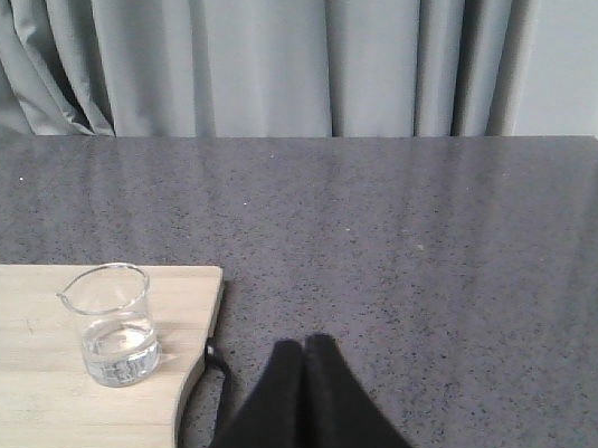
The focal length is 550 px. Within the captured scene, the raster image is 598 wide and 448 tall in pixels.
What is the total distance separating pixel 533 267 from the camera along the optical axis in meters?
0.471

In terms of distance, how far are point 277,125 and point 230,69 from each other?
93 mm

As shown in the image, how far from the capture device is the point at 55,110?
72.9cm

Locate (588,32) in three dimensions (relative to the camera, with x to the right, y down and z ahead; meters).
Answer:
(0.353, -0.233, 0.668)

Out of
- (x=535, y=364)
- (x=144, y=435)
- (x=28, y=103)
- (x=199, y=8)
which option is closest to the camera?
(x=144, y=435)

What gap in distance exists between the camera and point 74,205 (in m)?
0.582

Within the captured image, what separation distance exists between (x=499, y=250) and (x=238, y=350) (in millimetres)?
257

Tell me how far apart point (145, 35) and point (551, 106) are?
0.530 m

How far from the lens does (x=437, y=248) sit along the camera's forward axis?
1.641 feet

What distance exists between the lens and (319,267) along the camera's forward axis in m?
0.476

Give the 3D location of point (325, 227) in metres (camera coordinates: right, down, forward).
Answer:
(0.026, 0.003, 0.535)

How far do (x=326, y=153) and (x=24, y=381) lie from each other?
44.7 centimetres

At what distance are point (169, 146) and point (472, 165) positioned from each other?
38.2cm

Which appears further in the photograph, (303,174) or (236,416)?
(303,174)

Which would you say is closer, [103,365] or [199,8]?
[103,365]

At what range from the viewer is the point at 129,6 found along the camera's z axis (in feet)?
2.199

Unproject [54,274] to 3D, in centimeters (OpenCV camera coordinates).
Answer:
(-19.4, 4.0, 44.1)

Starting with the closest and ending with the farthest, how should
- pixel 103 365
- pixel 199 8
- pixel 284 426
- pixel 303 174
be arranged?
pixel 284 426
pixel 103 365
pixel 303 174
pixel 199 8

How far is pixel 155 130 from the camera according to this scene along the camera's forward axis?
0.758 m

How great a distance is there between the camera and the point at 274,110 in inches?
28.46

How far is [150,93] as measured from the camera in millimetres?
732

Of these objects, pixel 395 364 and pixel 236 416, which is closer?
pixel 236 416

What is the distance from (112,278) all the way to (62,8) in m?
0.454
